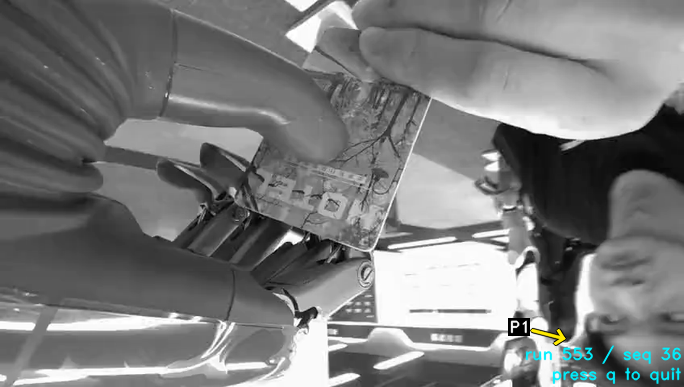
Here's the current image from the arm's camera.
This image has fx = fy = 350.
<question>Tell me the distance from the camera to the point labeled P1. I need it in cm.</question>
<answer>136 cm</answer>
